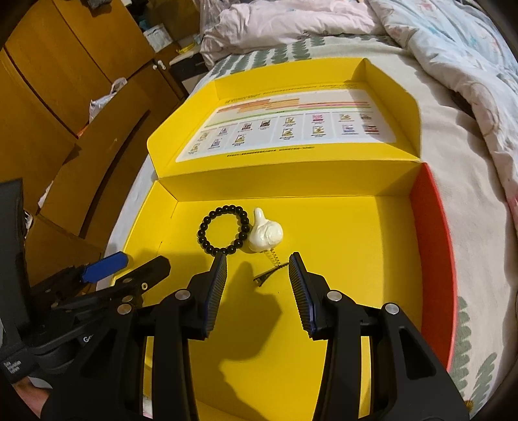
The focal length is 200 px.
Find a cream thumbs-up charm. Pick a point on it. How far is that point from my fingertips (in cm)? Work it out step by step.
Where the fingertips would meet: pixel (257, 263), depth ≈ 12.9 cm
Cream thumbs-up charm: pixel (266, 235), depth ≈ 17.6 cm
Forward = object depth − fingertip depth = 17.6 − 12.9 = 4.7 cm
Right of the fingertips ≈ 0.8 cm
Down from the fingertips ≈ -1.2 cm
Straight-line distance = √(forward² + right² + down²) = √(4.7² + 0.8² + (-1.2)²) = 4.9 cm
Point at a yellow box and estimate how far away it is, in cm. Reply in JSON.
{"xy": [324, 186], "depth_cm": 20.3}
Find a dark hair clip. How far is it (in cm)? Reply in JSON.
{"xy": [266, 275], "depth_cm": 18.6}
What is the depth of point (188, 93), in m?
1.359
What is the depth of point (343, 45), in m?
0.372
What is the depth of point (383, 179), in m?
0.172
